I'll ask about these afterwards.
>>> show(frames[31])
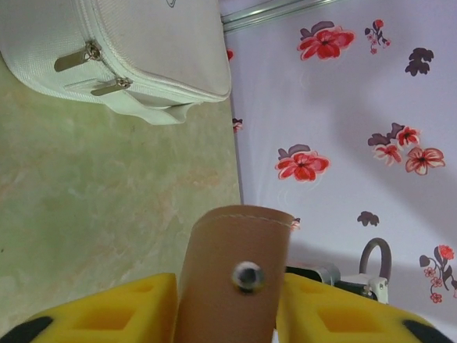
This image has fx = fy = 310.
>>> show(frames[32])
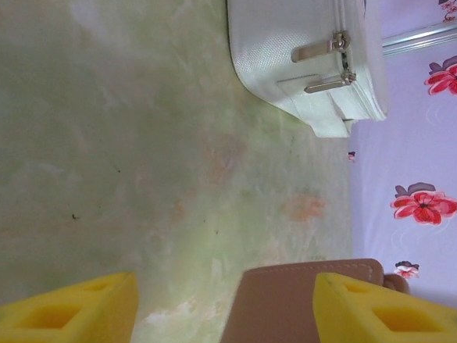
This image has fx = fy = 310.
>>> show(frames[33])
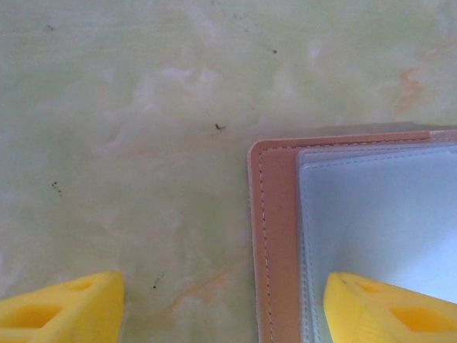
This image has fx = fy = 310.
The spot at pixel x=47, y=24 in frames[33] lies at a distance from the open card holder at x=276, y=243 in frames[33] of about 9.8 centimetres.
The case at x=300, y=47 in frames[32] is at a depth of 21.5 centimetres.
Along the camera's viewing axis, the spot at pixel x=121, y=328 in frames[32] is 8.0 centimetres out.
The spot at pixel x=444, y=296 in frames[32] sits 60.1 centimetres from the camera.
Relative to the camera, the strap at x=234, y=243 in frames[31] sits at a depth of 7.5 centimetres.
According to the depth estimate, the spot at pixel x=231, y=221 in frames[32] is 23.0 centimetres from the camera.
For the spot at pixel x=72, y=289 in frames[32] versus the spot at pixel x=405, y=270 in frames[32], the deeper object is the spot at pixel x=405, y=270 in frames[32].
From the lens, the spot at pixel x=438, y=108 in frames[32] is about 65.4 centimetres away.
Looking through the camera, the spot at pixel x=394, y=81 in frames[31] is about 63.7 centimetres away.
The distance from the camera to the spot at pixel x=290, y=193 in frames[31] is 71.6 centimetres.
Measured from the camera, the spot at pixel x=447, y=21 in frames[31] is 60.3 centimetres away.
